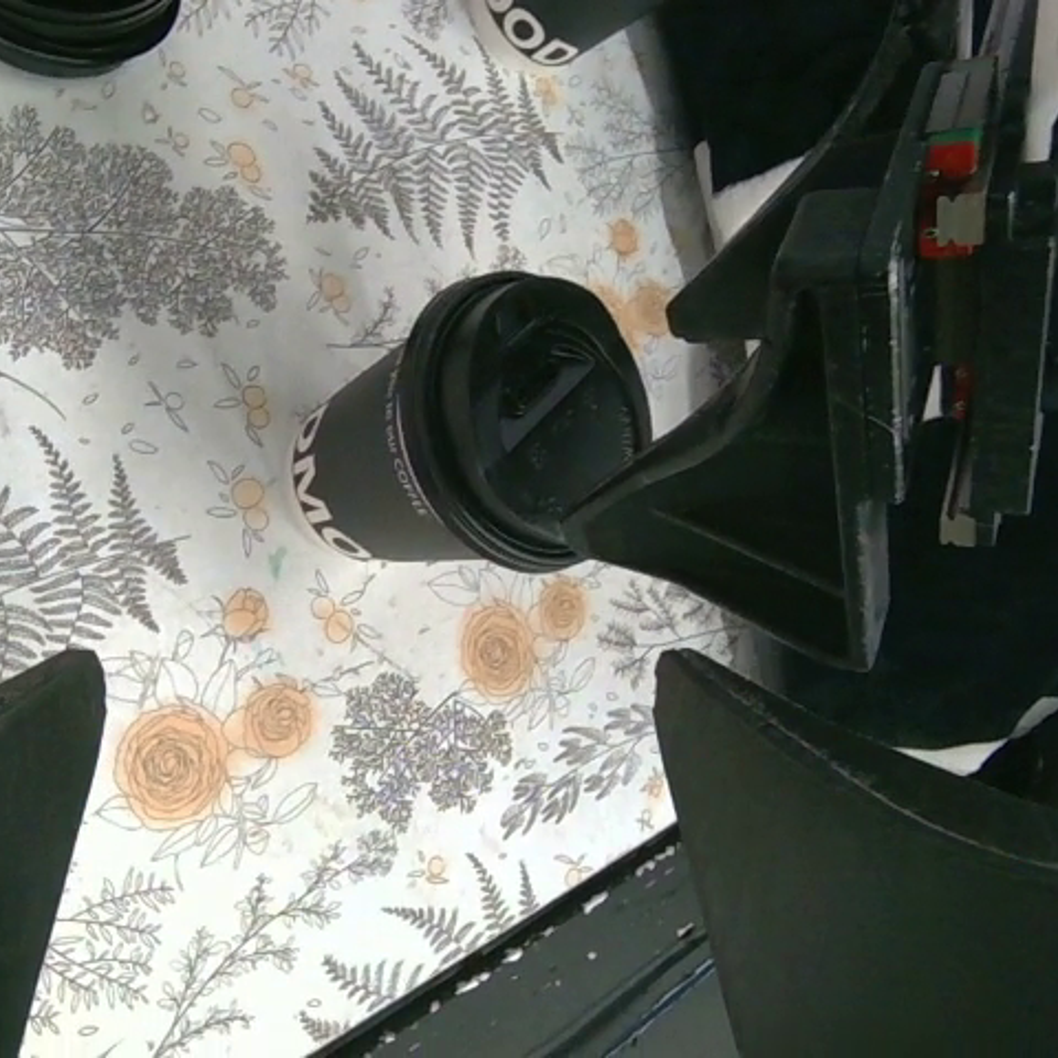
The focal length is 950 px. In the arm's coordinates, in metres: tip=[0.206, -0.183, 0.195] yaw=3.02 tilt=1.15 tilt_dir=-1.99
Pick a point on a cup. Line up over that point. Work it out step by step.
Cup: pixel (448, 457)
Where the gripper would land: (64, 686)
Gap right in the picture ≈ 0.069 m
Gap up in the picture ≈ 0.062 m
Picture right, in the arm's axes = (cos(yaw), sin(yaw)) = (cos(3.02), sin(3.02)) = (-0.993, 0.121)
Picture up, in the arm's axes = (-sin(yaw), cos(yaw)) = (-0.121, -0.993)
Move = gap right × picture right + gap up × picture up = 0.069 × (-0.993, 0.121) + 0.062 × (-0.121, -0.993) = (-0.076, -0.053) m
Goal = tip + move = (0.206, -0.183) + (-0.076, -0.053) = (0.130, -0.236) m
Length of the move = √((-0.076)² + (-0.053)²) = 0.093 m
Lined up already (within 0.02 m)? 0.093 ≥ 0.02, so no
